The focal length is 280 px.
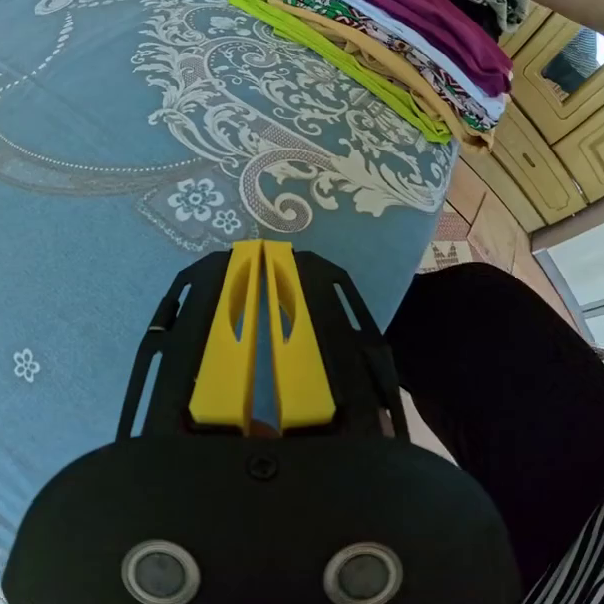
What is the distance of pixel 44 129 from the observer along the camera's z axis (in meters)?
0.127

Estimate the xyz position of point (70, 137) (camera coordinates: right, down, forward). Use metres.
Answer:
(-0.168, -0.115, 0.134)

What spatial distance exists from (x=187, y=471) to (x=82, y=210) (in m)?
0.167

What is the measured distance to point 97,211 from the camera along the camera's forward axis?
13.6 cm

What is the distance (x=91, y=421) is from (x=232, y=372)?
0.115 m

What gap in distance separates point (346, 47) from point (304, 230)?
20.3cm

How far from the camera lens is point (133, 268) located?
13.9 centimetres

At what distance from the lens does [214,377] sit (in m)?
0.071

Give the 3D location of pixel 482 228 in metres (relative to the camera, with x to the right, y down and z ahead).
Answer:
(0.705, -0.251, 0.947)

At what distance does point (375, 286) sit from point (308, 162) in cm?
9.6

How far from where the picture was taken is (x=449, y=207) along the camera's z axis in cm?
90.0

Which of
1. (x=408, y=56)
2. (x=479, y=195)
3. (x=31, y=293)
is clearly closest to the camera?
(x=31, y=293)

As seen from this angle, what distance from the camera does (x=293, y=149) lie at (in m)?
0.180

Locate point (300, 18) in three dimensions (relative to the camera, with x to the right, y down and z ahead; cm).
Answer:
(1.0, -28.4, 19.1)

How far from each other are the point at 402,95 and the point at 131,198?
25.0 centimetres

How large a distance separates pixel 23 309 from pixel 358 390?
0.599 ft

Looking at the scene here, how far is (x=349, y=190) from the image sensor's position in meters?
0.184

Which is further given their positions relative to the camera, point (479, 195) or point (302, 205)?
point (479, 195)

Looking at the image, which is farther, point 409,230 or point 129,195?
point 409,230

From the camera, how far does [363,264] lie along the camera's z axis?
0.177 meters

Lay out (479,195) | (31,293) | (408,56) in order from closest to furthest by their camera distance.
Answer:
(31,293), (408,56), (479,195)

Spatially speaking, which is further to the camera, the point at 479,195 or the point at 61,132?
the point at 479,195

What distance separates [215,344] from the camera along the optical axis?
78 millimetres
